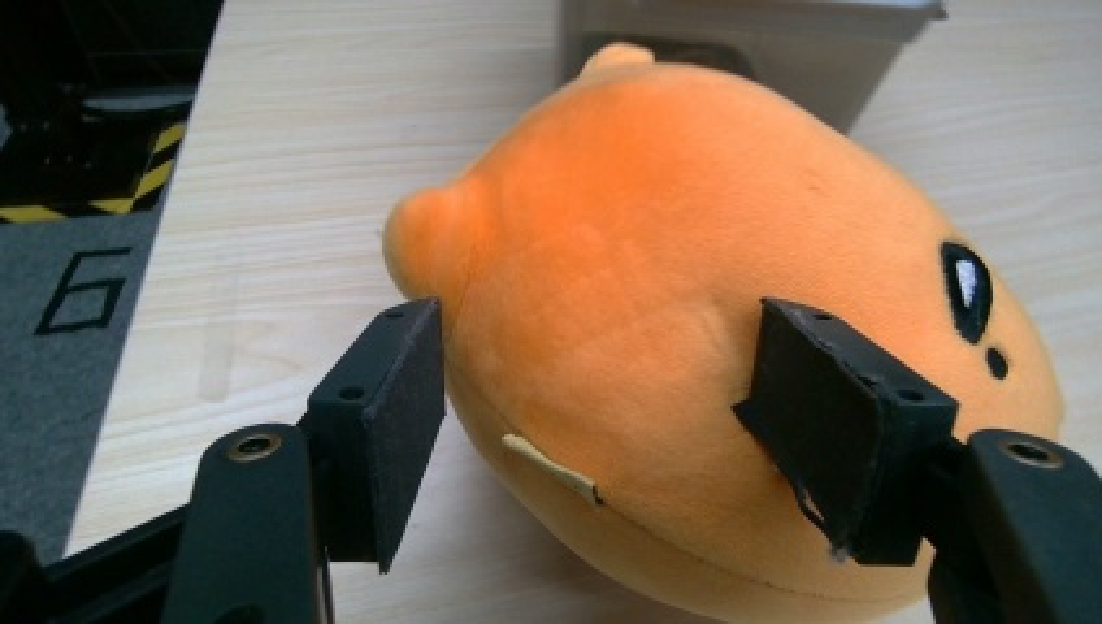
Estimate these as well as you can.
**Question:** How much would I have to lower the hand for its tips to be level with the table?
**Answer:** The tips are 79 millimetres up.

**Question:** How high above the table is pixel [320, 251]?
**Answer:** It's 0 millimetres up.

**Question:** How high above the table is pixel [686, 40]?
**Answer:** It's 85 millimetres up.

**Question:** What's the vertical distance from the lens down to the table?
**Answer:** It's 168 millimetres up.

